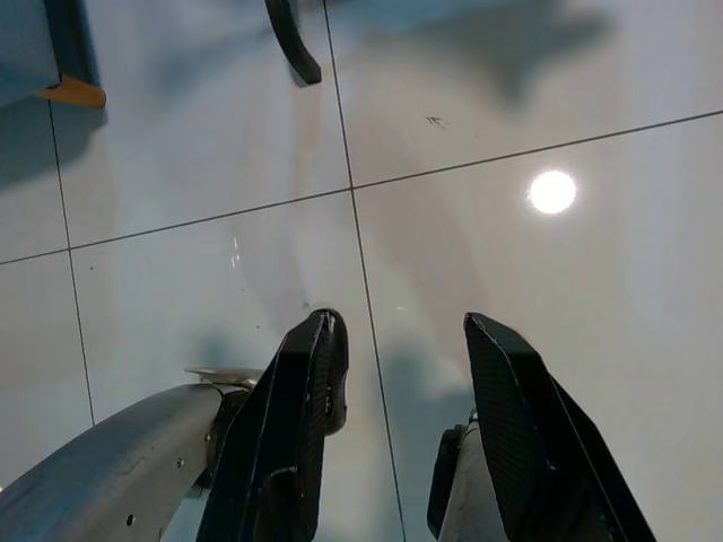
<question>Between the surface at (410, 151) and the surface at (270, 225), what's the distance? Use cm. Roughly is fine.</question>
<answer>24 centimetres.</answer>
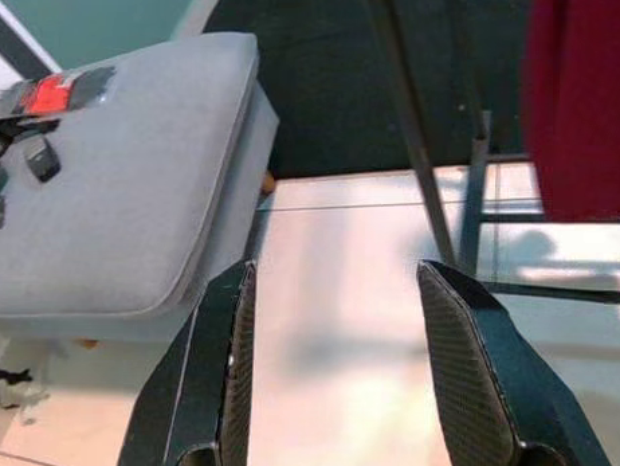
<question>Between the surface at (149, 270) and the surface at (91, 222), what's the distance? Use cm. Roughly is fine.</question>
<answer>13 centimetres.</answer>
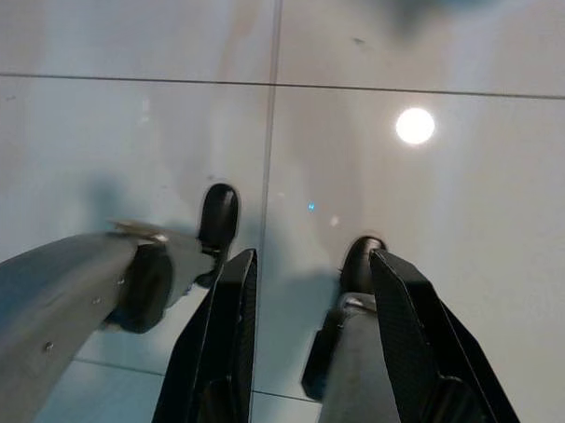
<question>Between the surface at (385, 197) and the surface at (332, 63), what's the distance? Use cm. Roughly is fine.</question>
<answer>24 centimetres.</answer>
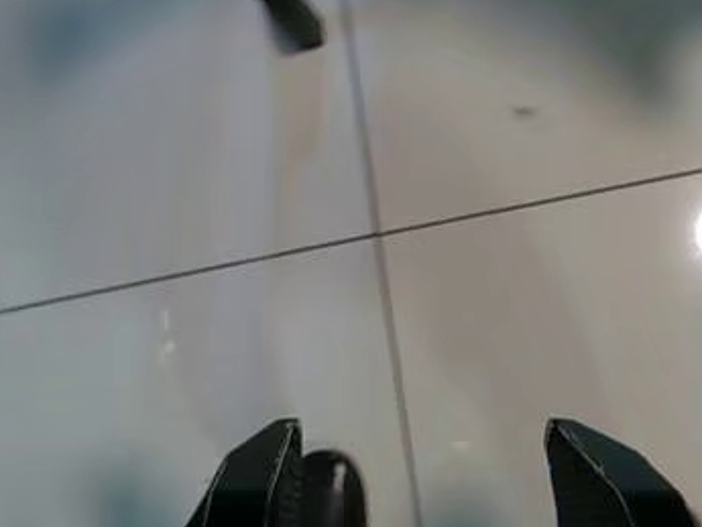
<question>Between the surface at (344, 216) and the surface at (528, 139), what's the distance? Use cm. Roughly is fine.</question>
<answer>16 centimetres.</answer>
